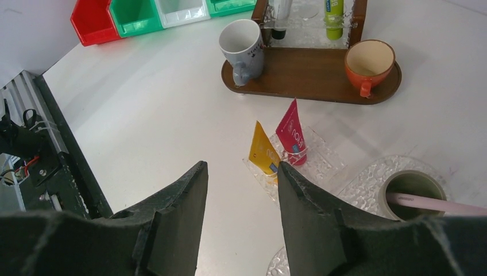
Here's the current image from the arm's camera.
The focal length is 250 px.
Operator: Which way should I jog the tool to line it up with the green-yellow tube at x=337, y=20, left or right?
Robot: The answer is right.
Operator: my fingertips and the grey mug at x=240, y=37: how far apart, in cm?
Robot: About 31.7 centimetres from the grey mug at x=240, y=37.
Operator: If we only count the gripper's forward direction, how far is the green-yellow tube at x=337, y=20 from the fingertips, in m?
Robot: Still 0.329 metres.
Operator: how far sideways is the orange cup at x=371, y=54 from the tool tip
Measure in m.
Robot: I'd say 0.184 metres right.
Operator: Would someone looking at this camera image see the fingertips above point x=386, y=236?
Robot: Yes.
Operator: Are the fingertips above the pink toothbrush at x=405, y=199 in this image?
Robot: Yes.
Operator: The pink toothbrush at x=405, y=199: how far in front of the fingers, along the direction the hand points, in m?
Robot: Close to 0.050 metres.
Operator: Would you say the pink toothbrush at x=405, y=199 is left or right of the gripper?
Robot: Looks like right.
